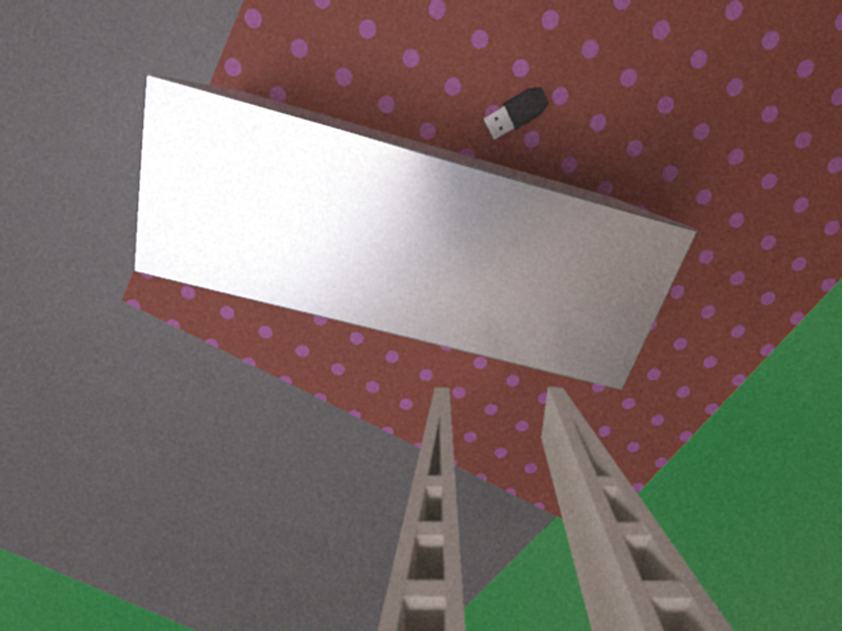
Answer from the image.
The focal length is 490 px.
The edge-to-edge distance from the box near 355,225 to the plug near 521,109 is 1.2 cm.
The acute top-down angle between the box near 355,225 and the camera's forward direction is 74 degrees.
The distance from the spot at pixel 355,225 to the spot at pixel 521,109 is 12.0 cm.
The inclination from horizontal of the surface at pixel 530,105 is 2 degrees.
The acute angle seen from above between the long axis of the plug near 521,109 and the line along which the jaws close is 29 degrees.
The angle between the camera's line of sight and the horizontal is 69 degrees.
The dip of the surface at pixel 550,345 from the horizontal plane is 0 degrees.
